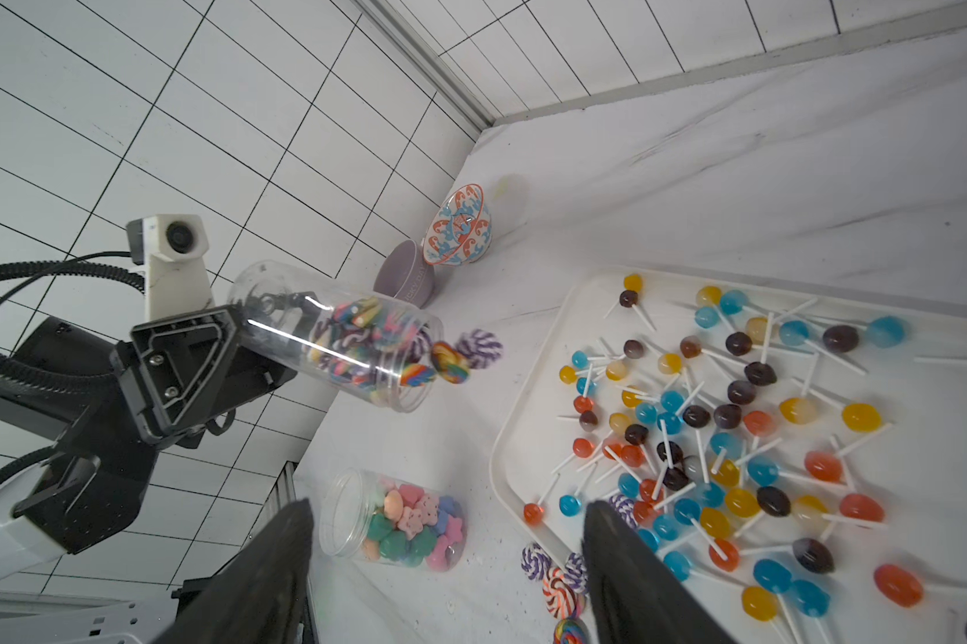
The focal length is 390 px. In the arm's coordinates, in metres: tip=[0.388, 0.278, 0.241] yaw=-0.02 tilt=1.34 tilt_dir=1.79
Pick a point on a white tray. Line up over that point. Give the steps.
White tray: at (512, 434)
Where the gripper would land: (742, 627)
Error right in the image ~ -0.131 m
Error up in the image ~ 0.146 m
Image right, in the arm's axes = (cos(yaw), sin(yaw)) = (cos(-0.02), sin(-0.02)) = (1.000, -0.020)
Image up, in the arm's axes = (-sin(yaw), cos(yaw)) = (0.020, 1.000)
Move = error right * image right + error up * image up = -0.131 * (1.000, -0.020) + 0.146 * (0.020, 1.000) = (-0.128, 0.149) m
Target = tip + move = (0.388, 0.278) + (-0.128, 0.149) = (0.260, 0.427) m
Distance to move = sqrt((-0.128)**2 + 0.149**2) = 0.196 m
Already lined up (within 0.02 m)? 0.196 >= 0.02, so no
